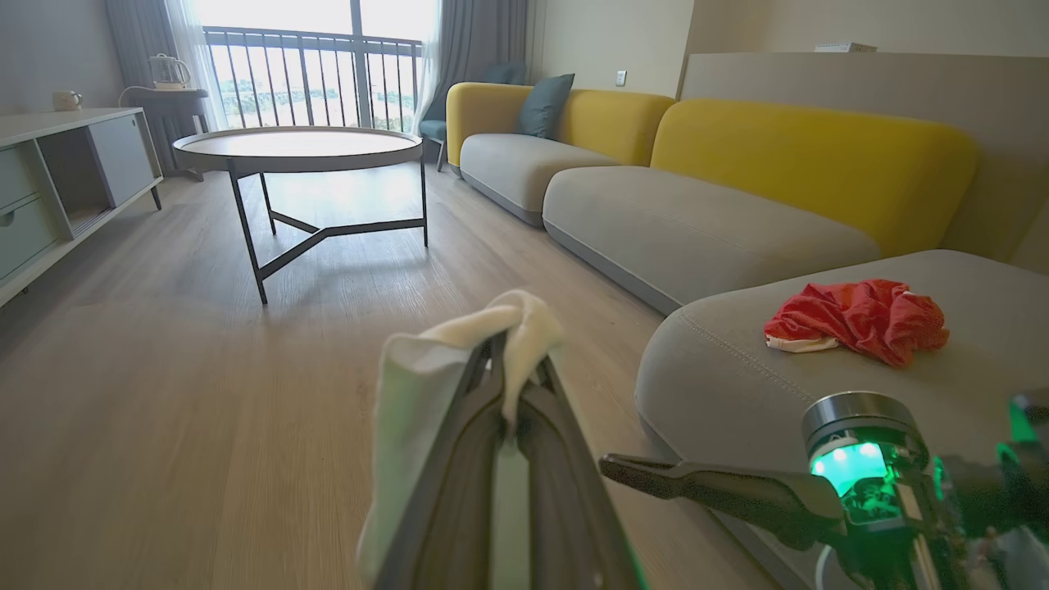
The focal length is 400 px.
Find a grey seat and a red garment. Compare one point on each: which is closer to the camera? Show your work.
Grey seat: at (726, 390), depth ≈ 58.8 cm
Red garment: at (883, 320), depth ≈ 52.2 cm
Compare the depths: 52.2 < 58.8
Closer to the camera: red garment
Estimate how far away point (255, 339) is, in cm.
112.0
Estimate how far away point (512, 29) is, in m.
3.48
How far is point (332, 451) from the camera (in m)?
0.80
